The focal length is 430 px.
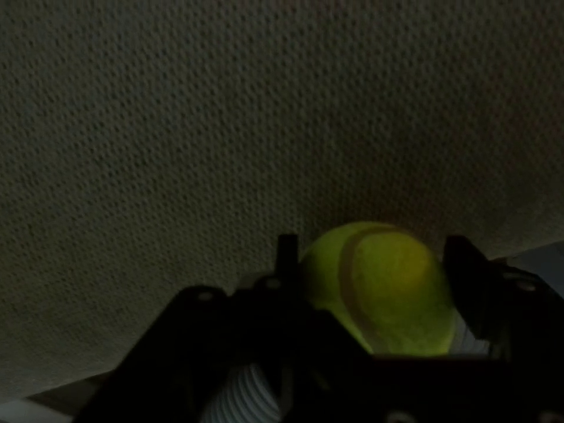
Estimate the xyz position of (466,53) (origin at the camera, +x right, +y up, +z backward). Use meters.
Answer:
(0.061, 0.052, -0.140)

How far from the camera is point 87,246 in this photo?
0.602 feet

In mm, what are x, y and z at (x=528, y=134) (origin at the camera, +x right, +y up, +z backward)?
(91, 29, -158)

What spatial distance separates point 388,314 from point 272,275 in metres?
0.04

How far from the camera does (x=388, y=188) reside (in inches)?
6.70

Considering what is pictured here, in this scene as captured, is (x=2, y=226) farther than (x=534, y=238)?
No

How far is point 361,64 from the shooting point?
5.61 inches

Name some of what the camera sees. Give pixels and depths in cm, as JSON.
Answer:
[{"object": "tennis ball", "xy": [381, 290], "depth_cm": 14.0}]

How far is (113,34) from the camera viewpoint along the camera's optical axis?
14.7cm

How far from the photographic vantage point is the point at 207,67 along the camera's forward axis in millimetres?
146

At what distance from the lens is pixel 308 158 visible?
0.525ft

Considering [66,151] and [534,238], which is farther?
[534,238]

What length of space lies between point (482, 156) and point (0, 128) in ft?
0.59

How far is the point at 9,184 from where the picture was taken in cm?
17.0

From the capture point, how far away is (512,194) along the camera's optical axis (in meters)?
0.18

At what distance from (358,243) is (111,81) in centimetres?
10.2

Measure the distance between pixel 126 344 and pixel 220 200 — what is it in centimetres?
11.7

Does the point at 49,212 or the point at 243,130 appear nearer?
the point at 243,130
